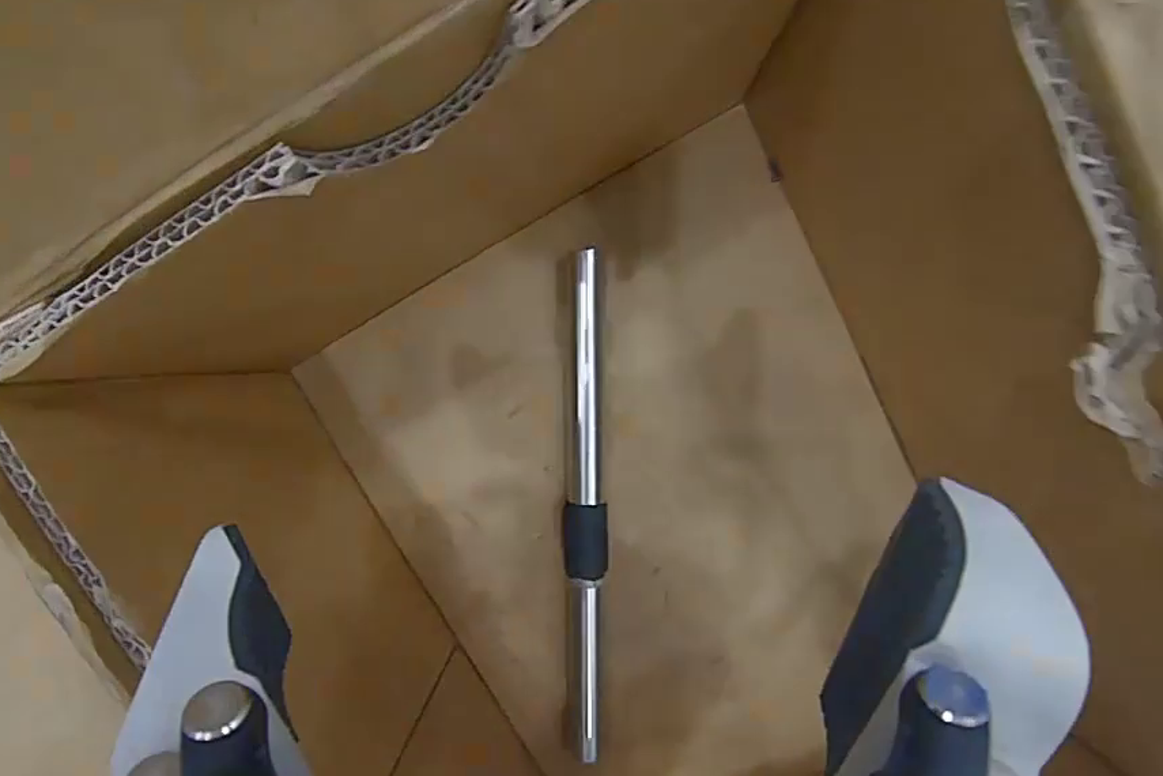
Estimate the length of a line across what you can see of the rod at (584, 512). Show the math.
Real size ≈ 22.5 cm
Edge pixels: (578, 251), (590, 763)
Size in the image = √((590 − 578)² + (763 − 251)²) = 512 px
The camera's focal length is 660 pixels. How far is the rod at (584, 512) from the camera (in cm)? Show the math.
Depth = focal length × real size / size in the image = 660 × 22.5 / 512 = 29.0 cm
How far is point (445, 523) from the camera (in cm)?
29.4
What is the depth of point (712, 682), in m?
0.308
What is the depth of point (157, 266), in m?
0.139
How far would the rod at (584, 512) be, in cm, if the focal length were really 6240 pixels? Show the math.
Depth = focal length × real size / size in the image = 6240 × 22.5 / 512 = 274.2 cm
